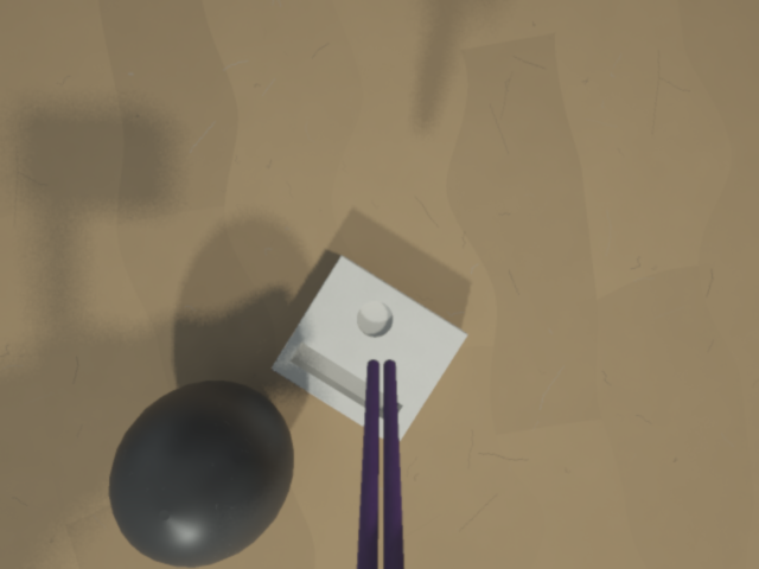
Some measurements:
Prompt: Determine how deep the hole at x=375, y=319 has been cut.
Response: Roughly 0.5 cm

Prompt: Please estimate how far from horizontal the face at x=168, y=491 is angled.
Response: Roughly 10 degrees

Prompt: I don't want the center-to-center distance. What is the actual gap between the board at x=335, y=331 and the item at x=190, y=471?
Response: Roughly 1.1 cm

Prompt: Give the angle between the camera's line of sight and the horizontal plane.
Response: Roughly 88 degrees

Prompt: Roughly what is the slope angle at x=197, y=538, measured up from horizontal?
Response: Roughly 23 degrees

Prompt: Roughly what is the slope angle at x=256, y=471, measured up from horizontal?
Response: Roughly 51 degrees

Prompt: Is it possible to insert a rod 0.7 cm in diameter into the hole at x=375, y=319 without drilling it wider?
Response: Yep

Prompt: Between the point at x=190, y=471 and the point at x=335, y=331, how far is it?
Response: Roughly 7.4 cm

